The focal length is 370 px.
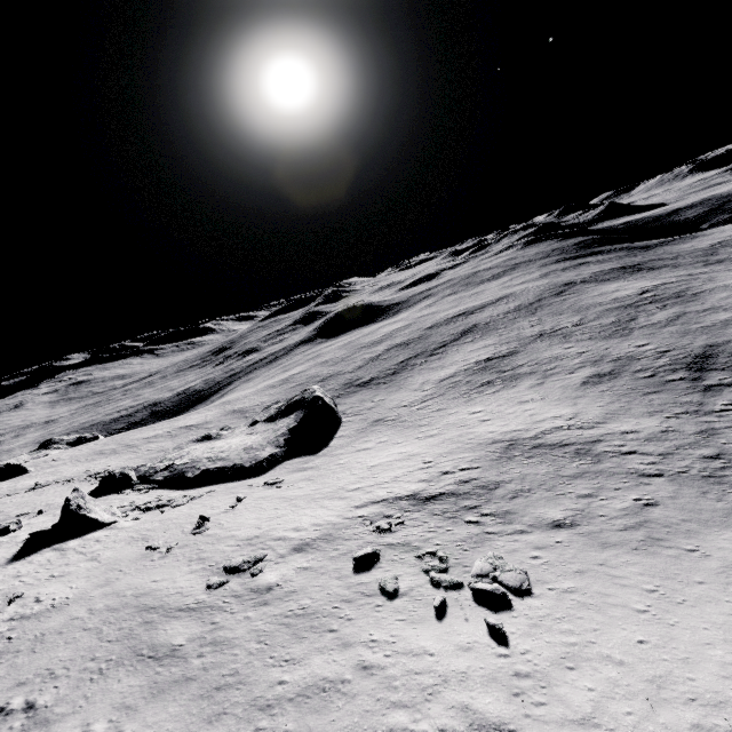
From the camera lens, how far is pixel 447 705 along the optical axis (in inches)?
382

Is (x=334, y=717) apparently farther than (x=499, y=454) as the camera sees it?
No

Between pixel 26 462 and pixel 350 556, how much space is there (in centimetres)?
8541

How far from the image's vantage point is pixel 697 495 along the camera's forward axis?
17266 millimetres

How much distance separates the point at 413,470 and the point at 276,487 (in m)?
11.7

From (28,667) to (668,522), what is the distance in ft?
85.6

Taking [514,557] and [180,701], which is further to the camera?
[514,557]

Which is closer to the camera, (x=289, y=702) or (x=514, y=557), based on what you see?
(x=289, y=702)

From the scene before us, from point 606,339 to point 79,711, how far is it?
5160 cm

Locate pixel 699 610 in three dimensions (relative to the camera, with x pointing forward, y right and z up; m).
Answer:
(11.65, 10.61, -7.77)

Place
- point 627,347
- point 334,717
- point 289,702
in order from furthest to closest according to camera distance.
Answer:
point 627,347 > point 289,702 > point 334,717

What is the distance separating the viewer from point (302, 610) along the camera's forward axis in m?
14.3

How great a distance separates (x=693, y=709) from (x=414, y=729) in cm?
673

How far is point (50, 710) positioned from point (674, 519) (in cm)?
2422

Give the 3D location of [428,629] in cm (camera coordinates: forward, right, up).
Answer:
(1239, 211, -893)

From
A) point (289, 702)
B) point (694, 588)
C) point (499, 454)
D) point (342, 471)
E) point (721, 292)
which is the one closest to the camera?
point (289, 702)

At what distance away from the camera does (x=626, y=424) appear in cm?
2555

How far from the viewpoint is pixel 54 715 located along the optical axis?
11367mm

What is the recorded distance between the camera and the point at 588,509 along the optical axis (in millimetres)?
17906

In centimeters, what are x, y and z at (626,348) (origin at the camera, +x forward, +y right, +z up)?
(3947, 2806, 191)

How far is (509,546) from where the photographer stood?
16469 mm

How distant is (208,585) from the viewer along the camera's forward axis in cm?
1675

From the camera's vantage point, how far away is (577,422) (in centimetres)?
2745
